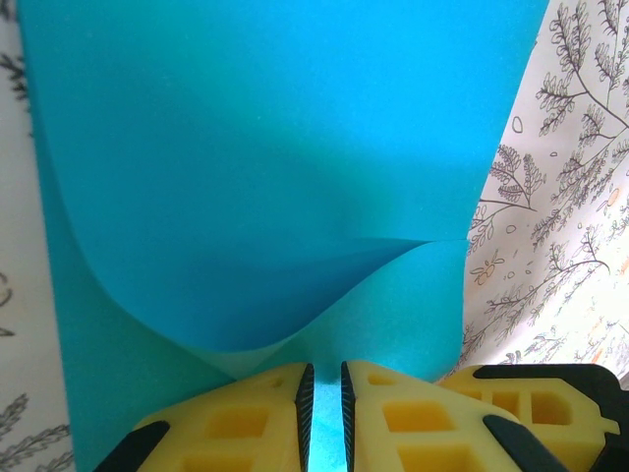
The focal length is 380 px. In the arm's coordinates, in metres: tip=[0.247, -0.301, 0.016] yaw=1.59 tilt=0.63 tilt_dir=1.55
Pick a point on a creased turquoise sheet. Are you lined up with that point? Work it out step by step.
Creased turquoise sheet: at (262, 169)
Spot straight below the gripper: (321, 372)
Offset right in the picture ~ -0.010 m
Offset up in the picture ~ 0.054 m
Picture right, in the arm's axes = (cos(yaw), sin(yaw)) = (cos(1.59), sin(1.59)) = (-0.019, 1.000)
Picture up, in the arm's axes = (-sin(yaw), cos(yaw)) = (-1.000, -0.019)
Move = offset right * picture right + offset up * picture up = -0.010 * (-0.019, 1.000) + 0.054 * (-1.000, -0.019) = (-0.054, -0.011) m
New position = tip + move = (0.247, -0.301) + (-0.054, -0.011) = (0.193, -0.312) m
Length of the move = sqrt((-0.054)**2 + (-0.011)**2) = 0.055 m
Lined up (within 0.02 m)? 0.055 >= 0.02, so no
